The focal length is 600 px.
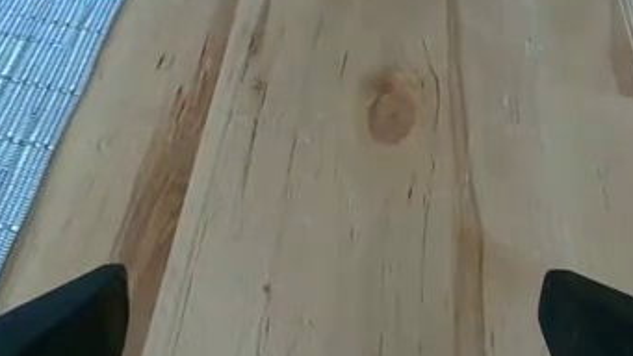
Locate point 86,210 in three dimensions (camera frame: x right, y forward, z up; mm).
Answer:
(-71, 183, -10)

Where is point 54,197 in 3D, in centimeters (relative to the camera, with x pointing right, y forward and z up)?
(-8.2, 18.3, -0.6)

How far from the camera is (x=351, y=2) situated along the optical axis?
26.1cm

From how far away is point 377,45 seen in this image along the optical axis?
0.248m

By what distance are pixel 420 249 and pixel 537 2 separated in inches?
6.02

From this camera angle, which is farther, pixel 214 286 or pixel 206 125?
pixel 206 125

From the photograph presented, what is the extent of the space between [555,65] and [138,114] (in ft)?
0.573

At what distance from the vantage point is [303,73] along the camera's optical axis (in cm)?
23.2

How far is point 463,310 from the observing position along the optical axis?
188mm

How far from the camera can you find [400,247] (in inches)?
7.75

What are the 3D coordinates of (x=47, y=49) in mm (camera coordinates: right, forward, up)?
(-98, 216, 47)

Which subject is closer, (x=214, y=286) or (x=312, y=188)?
(x=214, y=286)

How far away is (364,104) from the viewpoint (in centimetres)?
22.9

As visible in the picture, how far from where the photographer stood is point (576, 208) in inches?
8.66

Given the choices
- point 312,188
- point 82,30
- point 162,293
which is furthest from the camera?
point 82,30

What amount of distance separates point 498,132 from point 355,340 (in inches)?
4.11

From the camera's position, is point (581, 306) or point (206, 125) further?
point (206, 125)

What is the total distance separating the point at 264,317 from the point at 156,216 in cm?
4.7

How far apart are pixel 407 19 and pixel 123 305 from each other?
0.648 feet

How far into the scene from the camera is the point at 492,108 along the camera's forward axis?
240 millimetres

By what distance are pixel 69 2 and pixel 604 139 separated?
0.710 ft

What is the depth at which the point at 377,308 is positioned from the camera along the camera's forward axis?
18.3 centimetres

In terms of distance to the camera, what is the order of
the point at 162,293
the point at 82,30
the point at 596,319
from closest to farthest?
the point at 596,319
the point at 162,293
the point at 82,30
